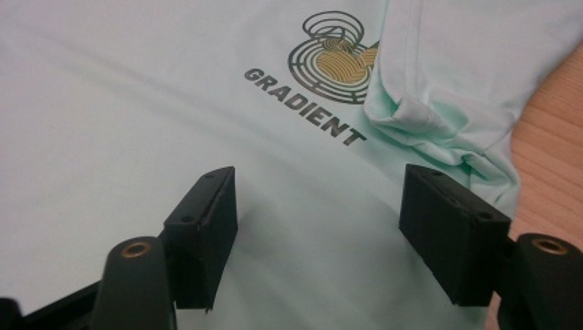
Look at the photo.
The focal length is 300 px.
sensor-to-spot at (554, 121) distance	5.1 inches.
the printed logo at pixel (330, 65) range from camera	5.9 inches.
distance from camera to the spot at (22, 18)	7.0 inches.
point-to-point distance the spot at (18, 286)–the printed logo at pixel (330, 65)	5.9 inches.
